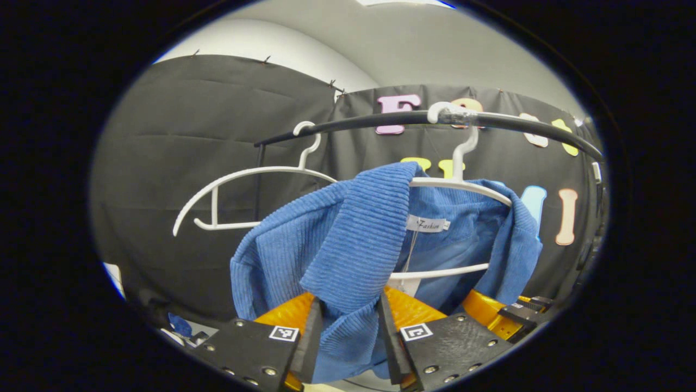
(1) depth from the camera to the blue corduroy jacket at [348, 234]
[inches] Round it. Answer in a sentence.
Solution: Measured from the camera, the blue corduroy jacket at [348, 234] is 4 inches away.
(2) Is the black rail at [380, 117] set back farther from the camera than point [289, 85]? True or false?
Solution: False
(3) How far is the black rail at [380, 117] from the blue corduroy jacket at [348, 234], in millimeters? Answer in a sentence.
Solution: The distance of the black rail at [380, 117] from the blue corduroy jacket at [348, 234] is about 175 millimeters.
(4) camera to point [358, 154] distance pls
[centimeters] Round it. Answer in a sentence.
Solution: From where the picture was taken, point [358, 154] is about 105 centimeters away.
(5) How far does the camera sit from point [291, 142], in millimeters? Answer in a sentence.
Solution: Point [291, 142] has a depth from the camera of 997 millimeters.
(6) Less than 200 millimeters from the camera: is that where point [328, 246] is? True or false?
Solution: True
